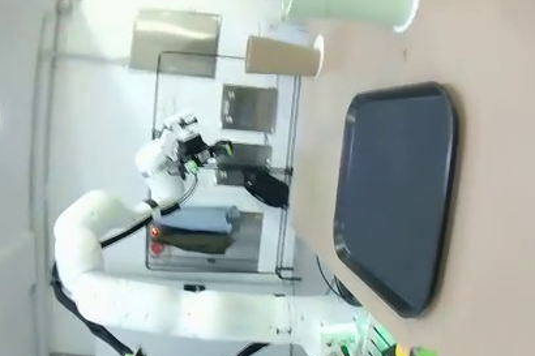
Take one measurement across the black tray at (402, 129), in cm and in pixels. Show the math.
Actual size: about 26.5 cm
Edge pixels: (382, 299), (406, 87)
Size in pixels = sqrt((406 - 382)^2 + (299 - 87)^2) = 213 px
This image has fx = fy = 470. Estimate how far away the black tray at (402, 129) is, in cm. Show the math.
Depth = focal length * actual size / size in pixels = 470 * 26.5 / 213 = 58.5 cm
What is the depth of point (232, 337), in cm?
98.6
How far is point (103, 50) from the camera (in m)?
3.905
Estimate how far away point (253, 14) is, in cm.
402.2
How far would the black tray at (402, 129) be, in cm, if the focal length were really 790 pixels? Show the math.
Depth = focal length * actual size / size in pixels = 790 * 26.5 / 213 = 98.3 cm
